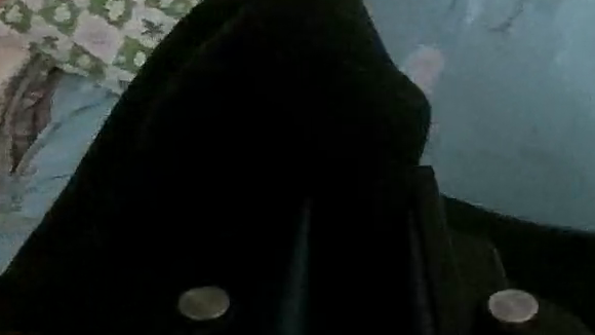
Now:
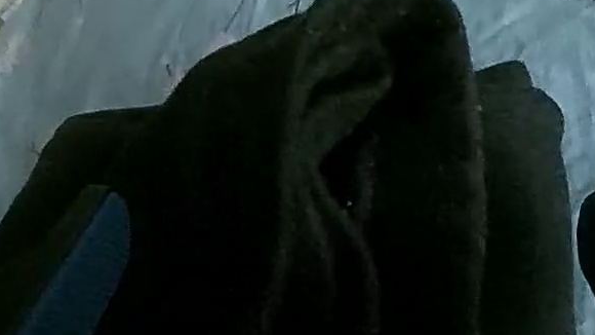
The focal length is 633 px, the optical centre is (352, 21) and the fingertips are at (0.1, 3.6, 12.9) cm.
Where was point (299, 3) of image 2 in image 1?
[511, 24]
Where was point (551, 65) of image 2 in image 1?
out of view
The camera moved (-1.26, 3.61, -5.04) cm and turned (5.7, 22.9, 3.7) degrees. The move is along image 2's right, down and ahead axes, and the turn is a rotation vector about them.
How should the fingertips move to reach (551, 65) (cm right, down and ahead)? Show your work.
Match in image 1: out of view, so can't triangulate
Depth by eye ≈ 19.6 cm
Right of the camera ≈ 6.4 cm
Down from the camera ≈ 1.4 cm
Offset = (right, down, depth) − fingertips = (6.4, 1.4, 19.6) − (0.1, 3.6, 12.9) = (6.3, -2.2, 6.7) cm
Between the fingers? no
